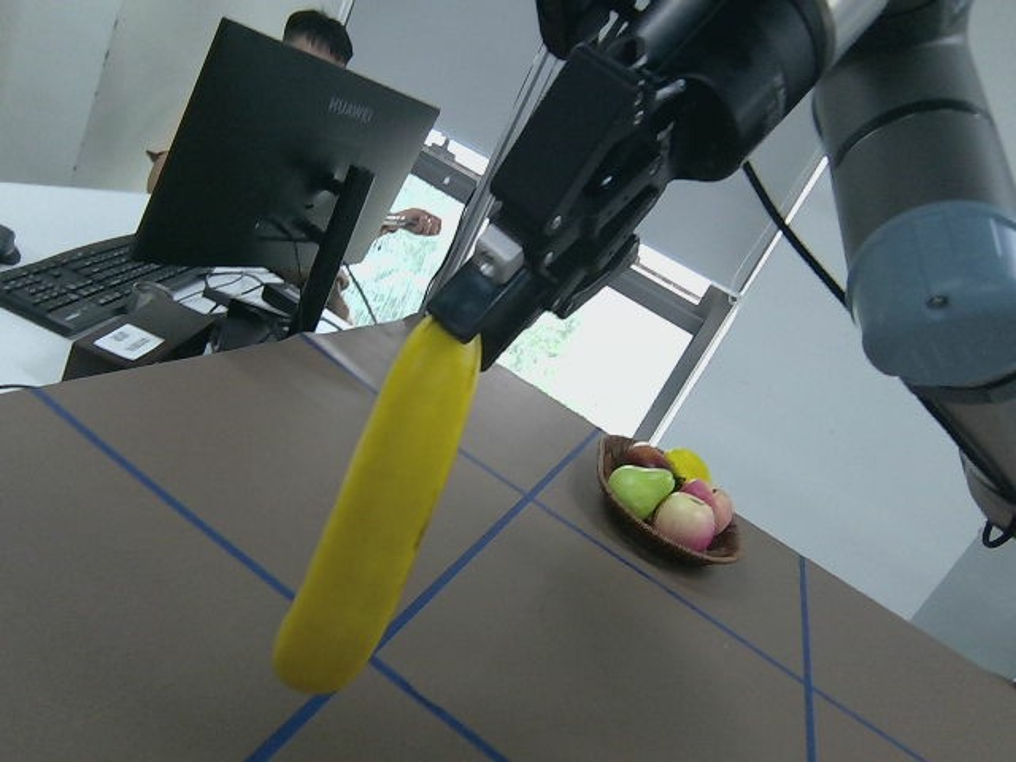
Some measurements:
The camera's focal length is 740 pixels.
The span of the green pear at (640,488) from edge to edge is 6.6 centimeters.
The distance of the wicker basket at (724,551) from the green pear at (640,488) is about 13.9 centimeters.
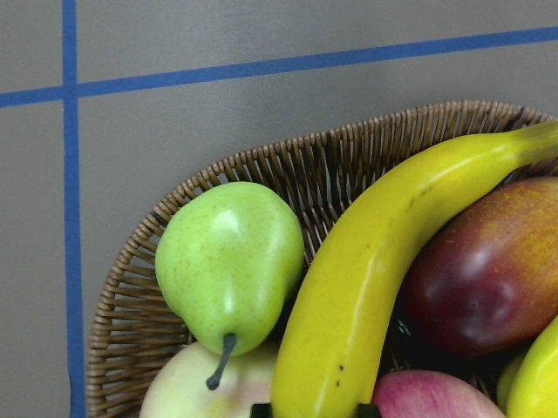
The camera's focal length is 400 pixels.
The distance of the green pear at (229,254) from the wicker basket at (318,171) is about 8.4 centimeters.
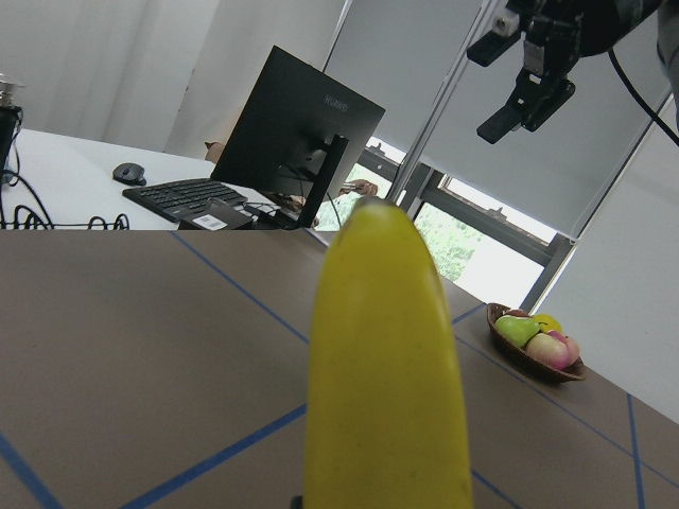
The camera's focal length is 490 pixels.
The distance of the wicker basket at (517,355) from the green pear at (517,329) is about 6.6 centimeters.
